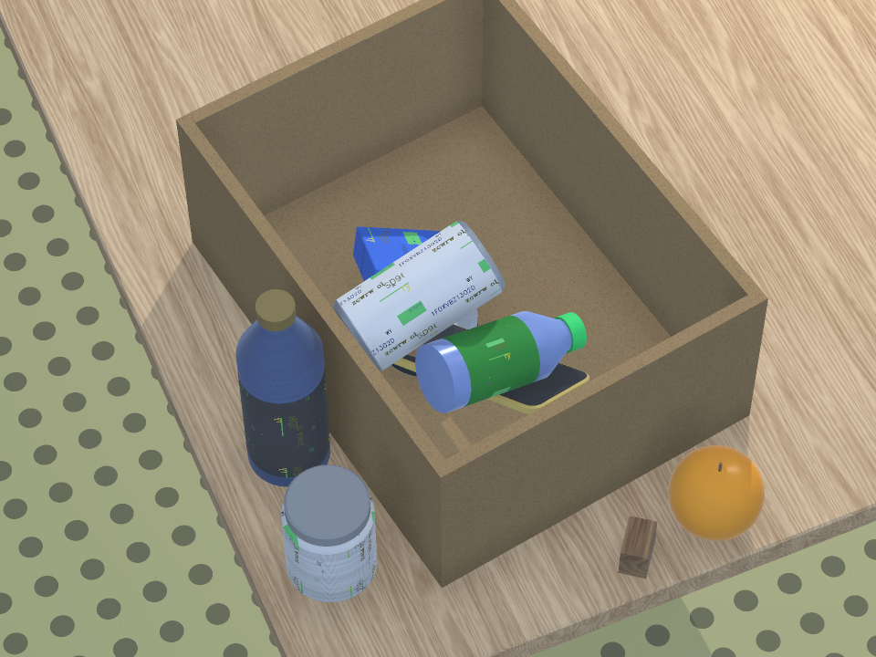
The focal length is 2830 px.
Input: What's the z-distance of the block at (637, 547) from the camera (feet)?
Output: 7.3 feet.
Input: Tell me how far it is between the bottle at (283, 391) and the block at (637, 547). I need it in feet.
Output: 1.0 feet.
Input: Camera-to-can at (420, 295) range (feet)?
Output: 7.2 feet.
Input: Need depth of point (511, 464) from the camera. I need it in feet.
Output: 7.1 feet.
